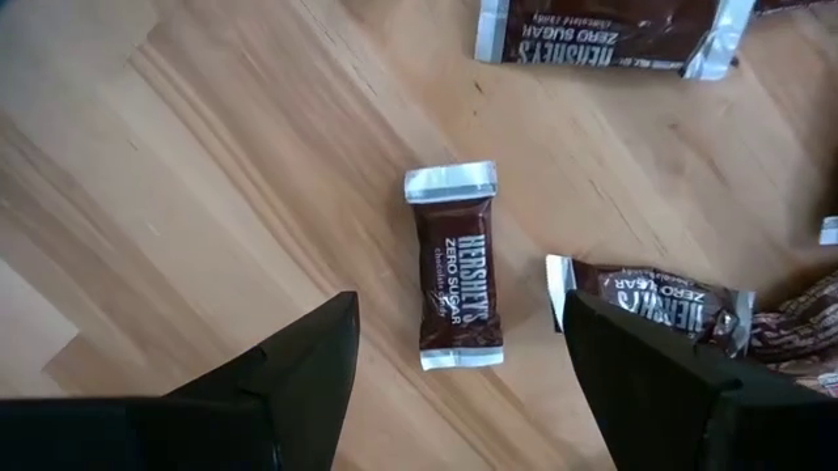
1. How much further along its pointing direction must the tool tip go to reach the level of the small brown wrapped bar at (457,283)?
~0.045 metres
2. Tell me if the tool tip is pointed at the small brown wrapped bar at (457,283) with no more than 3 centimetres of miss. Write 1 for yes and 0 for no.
1
